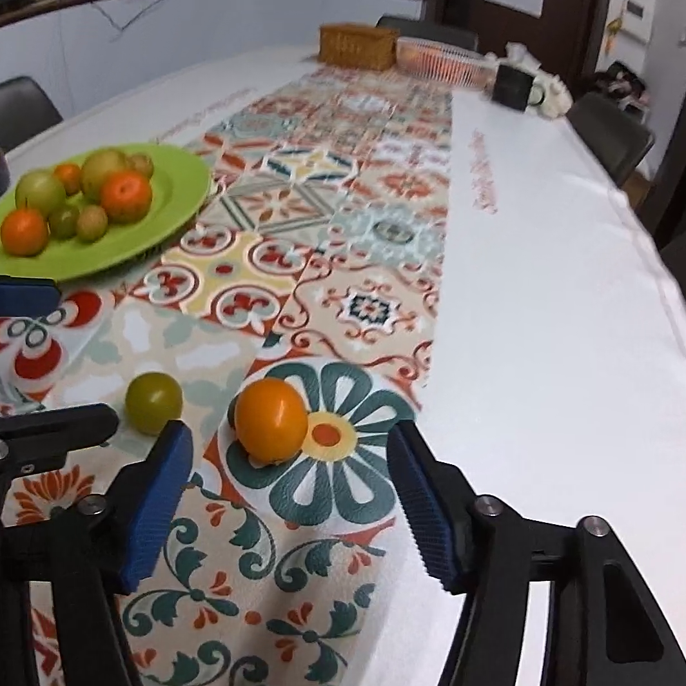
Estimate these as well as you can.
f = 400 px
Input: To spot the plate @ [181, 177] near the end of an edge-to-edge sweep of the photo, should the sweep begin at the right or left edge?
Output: right
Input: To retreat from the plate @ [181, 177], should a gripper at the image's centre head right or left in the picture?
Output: right
